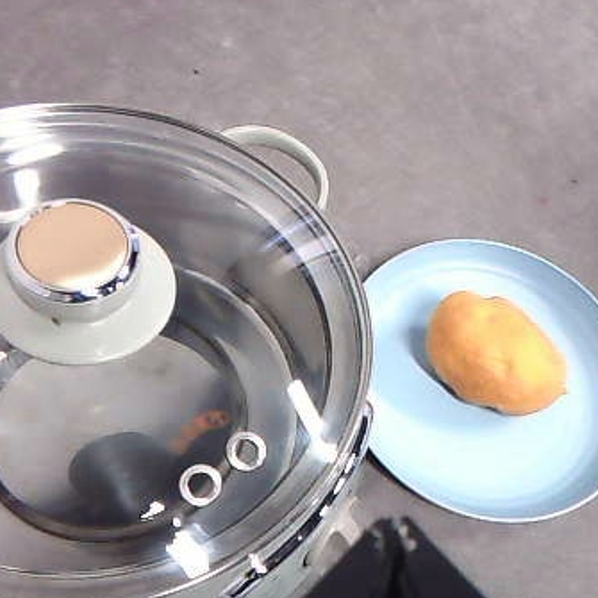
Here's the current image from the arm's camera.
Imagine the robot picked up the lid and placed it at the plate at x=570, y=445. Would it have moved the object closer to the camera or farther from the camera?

farther

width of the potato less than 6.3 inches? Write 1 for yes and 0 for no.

1

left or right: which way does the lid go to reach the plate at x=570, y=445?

right

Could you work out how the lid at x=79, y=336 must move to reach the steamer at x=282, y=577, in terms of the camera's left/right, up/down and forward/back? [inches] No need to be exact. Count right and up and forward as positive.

3, -4, 2

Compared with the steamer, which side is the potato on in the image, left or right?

right

